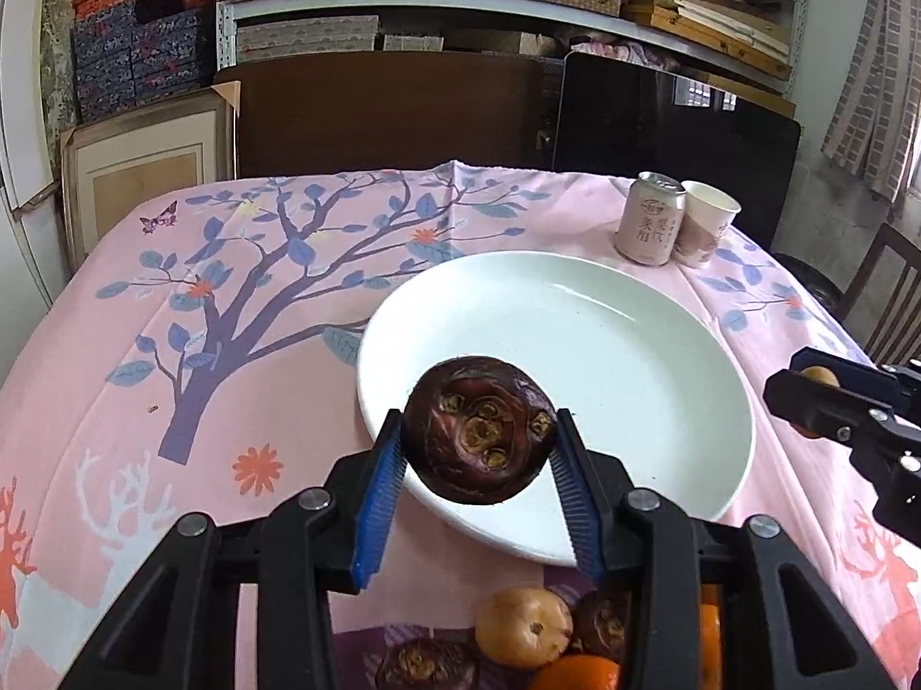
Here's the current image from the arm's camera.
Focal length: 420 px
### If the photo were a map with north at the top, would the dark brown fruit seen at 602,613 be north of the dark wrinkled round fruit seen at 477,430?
no

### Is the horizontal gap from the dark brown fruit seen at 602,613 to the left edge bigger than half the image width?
yes

